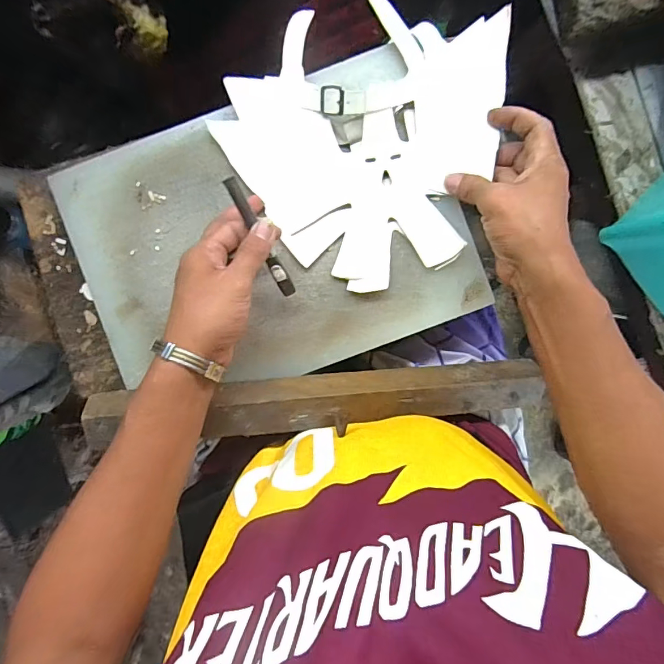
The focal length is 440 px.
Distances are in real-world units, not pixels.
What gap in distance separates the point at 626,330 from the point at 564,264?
0.513 meters

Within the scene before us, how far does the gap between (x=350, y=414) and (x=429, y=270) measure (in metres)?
0.161

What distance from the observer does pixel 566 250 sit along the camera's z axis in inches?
13.85

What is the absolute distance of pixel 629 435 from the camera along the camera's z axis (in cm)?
32.9

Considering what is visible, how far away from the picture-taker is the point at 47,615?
0.291 m

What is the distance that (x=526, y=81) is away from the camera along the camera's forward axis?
0.681 meters

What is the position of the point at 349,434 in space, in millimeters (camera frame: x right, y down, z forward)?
(16, 93, 396)

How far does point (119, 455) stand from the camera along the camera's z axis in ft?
1.050

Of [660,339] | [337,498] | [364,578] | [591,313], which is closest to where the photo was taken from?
[364,578]

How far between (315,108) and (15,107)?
0.617 metres

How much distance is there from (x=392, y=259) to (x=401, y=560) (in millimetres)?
275

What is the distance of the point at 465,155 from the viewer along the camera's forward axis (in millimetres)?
420

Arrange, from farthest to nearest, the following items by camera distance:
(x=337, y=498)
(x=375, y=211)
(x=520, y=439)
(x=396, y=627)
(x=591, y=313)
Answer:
1. (x=520, y=439)
2. (x=375, y=211)
3. (x=591, y=313)
4. (x=337, y=498)
5. (x=396, y=627)

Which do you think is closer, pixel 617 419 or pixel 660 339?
pixel 617 419

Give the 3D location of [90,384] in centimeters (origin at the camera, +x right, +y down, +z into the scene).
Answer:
(-26.2, 5.7, 46.2)

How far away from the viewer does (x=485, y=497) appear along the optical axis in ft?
0.995

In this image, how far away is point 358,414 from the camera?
42.8 centimetres

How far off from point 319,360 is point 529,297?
20.1 centimetres

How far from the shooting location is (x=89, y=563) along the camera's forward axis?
0.304 meters

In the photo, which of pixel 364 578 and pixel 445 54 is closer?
pixel 364 578

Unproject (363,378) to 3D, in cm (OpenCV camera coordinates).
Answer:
(3.1, 4.7, 44.3)

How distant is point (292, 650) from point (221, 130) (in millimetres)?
424

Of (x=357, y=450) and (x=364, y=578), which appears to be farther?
(x=357, y=450)
